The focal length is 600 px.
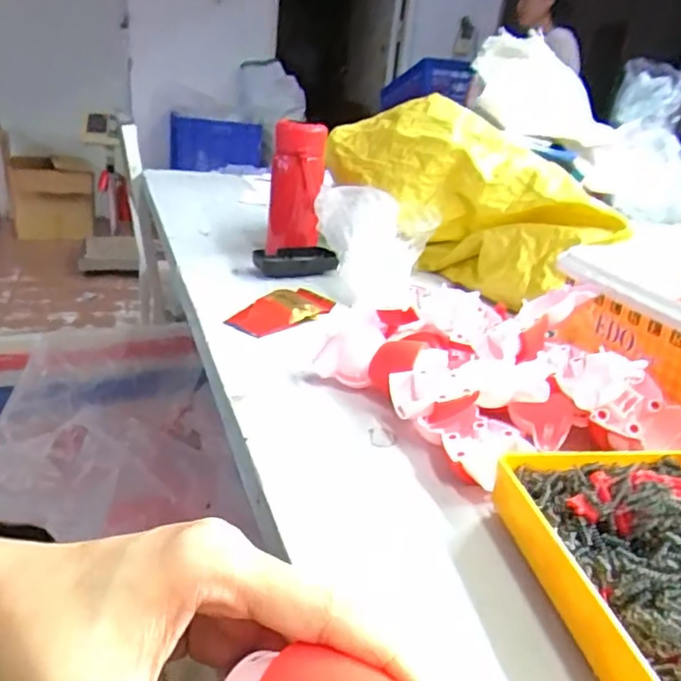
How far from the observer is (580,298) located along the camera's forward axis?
19.57 inches

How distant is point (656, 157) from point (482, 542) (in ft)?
4.842

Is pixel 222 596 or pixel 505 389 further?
pixel 505 389

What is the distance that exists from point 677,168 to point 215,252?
127.1 cm

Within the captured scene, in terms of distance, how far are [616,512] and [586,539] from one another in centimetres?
2.4

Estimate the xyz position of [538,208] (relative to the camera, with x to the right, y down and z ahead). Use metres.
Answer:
(0.239, -0.159, 0.725)

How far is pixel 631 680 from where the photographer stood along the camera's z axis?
0.252 meters

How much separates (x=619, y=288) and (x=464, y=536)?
251 millimetres

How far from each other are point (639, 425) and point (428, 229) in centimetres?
40.8

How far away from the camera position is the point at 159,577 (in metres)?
0.179

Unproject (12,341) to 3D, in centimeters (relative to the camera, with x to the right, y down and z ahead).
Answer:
(-68.4, 0.3, 125.3)

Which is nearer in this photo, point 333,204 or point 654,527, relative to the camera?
point 654,527

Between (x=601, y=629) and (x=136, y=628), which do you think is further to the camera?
(x=601, y=629)

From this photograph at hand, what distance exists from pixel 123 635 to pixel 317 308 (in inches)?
19.16

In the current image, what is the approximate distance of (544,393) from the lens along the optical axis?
1.390 feet

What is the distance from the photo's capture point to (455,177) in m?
0.783

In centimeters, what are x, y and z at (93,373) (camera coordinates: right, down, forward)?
(-52.7, 7.0, 128.5)

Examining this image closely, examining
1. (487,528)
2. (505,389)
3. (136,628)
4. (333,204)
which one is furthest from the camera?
(333,204)

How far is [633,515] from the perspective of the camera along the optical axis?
322 millimetres

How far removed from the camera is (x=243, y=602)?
0.180 meters

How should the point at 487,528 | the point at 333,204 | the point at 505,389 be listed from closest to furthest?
1. the point at 487,528
2. the point at 505,389
3. the point at 333,204

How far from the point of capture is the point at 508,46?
4.356ft

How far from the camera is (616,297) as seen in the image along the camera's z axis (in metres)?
0.477
